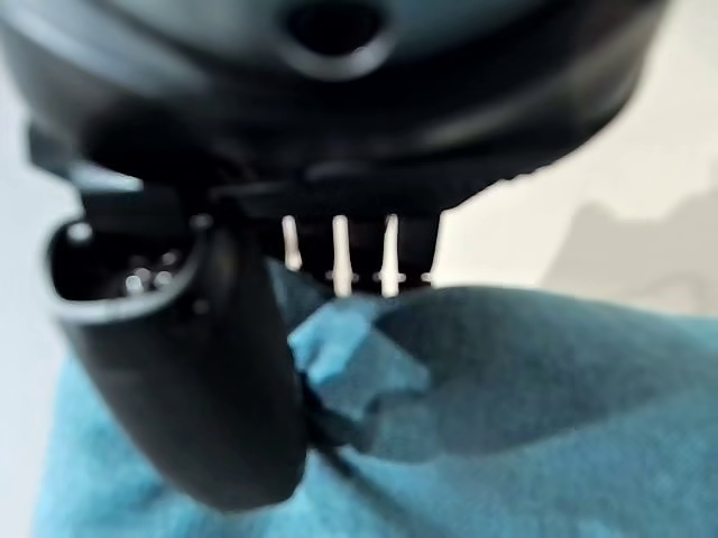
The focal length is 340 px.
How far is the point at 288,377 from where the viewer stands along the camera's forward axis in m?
0.088

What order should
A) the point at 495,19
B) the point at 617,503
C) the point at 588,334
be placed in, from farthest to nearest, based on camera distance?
the point at 588,334
the point at 617,503
the point at 495,19

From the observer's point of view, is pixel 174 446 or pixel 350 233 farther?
pixel 350 233

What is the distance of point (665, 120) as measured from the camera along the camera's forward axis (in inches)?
10.02

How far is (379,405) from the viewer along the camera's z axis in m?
0.100

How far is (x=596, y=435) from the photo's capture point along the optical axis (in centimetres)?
9.6

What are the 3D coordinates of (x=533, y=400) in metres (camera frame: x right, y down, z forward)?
(0.051, 0.035, 0.100)

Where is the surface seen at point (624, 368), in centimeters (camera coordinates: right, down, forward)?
(8.4, 2.8, 10.8)

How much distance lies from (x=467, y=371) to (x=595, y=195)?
277 mm

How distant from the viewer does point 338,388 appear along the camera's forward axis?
0.322 ft

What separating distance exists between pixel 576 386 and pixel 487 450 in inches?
1.38

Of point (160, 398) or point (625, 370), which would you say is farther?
point (625, 370)

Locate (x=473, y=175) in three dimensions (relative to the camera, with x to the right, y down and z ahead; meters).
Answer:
(0.023, -0.021, 0.068)

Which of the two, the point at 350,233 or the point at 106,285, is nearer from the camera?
the point at 106,285

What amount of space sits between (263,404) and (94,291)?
4.2cm

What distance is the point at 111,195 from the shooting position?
60 millimetres

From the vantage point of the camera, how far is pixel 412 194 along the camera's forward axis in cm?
7.3

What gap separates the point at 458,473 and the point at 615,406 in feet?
0.173

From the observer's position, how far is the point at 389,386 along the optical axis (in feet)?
0.329

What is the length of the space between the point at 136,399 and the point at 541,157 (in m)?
0.093

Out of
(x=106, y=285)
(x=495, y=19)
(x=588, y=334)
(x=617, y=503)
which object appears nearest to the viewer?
(x=495, y=19)

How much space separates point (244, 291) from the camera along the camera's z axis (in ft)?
0.229
